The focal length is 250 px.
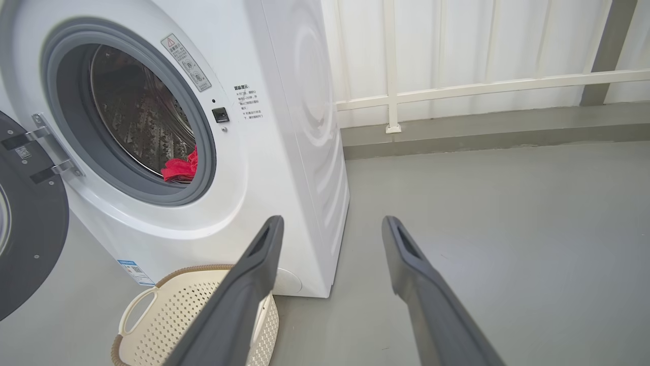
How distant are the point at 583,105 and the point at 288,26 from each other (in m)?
1.477

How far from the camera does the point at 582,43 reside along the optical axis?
2.982 ft

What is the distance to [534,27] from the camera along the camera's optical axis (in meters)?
0.932

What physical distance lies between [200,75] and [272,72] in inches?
4.23

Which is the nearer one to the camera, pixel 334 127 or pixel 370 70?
pixel 334 127

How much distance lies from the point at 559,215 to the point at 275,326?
839 millimetres

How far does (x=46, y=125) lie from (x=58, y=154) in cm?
5.8

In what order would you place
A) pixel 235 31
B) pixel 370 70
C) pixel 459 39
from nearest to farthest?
pixel 235 31
pixel 459 39
pixel 370 70

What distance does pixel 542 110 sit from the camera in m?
1.144

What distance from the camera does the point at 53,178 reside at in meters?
0.487

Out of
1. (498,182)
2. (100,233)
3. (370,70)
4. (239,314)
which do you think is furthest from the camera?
(370,70)

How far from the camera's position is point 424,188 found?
3.093ft

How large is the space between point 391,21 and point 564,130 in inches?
32.99

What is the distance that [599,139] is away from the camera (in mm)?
951

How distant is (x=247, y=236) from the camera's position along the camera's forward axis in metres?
0.513

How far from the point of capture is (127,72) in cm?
59.7

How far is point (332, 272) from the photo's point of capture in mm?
645

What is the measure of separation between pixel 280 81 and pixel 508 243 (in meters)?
0.696

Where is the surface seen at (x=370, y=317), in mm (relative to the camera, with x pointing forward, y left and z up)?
(568, -106, -261)

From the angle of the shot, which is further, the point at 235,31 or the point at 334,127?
the point at 334,127

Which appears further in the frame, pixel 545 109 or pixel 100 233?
pixel 545 109

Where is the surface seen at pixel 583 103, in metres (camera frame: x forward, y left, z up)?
(1.120, -1.235, 0.476)

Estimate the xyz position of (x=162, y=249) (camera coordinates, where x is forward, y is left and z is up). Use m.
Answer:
(0.603, 0.394, -0.113)
